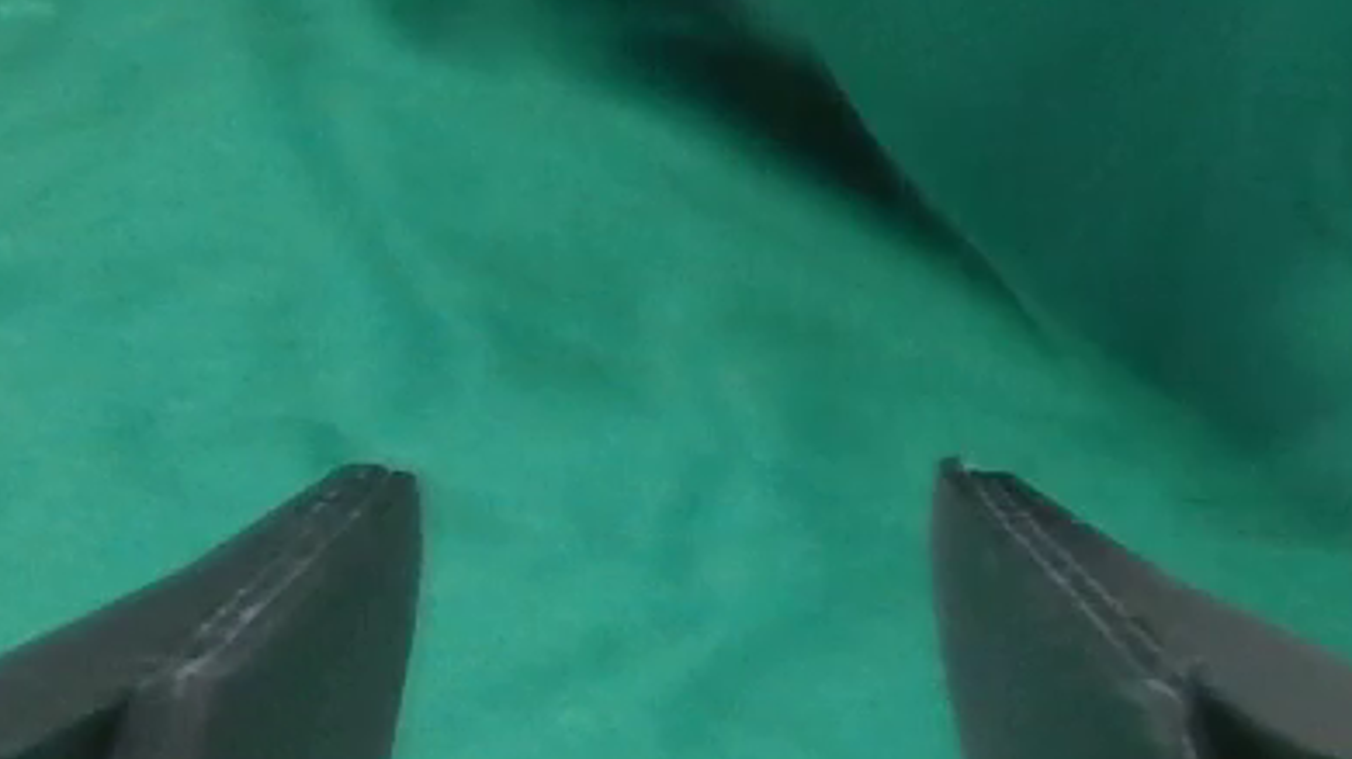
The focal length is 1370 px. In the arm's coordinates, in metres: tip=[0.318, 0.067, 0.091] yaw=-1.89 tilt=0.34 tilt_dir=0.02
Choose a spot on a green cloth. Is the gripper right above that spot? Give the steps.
Green cloth: at (272, 67)
Where the gripper would land: (715, 154)
Error right in the picture ≈ -0.073 m
Error up in the picture ≈ 0.011 m
Picture right, in the arm's axes = (cos(yaw), sin(yaw)) = (cos(-1.89), sin(-1.89)) = (-0.314, -0.949)
Picture up, in the arm's axes = (-sin(yaw), cos(yaw)) = (0.949, -0.314)
Move = error right × picture right + error up × picture up = -0.073 × (-0.314, -0.949) + 0.011 × (0.949, -0.314) = (0.033, 0.066) m
Target = tip + move = (0.318, 0.067) + (0.033, 0.066) = (0.351, 0.133) m
Length of the move = √(0.033² + 0.066²) = 0.074 m
Lined up (within 0.02 m)? 0.074 ≥ 0.02, so no
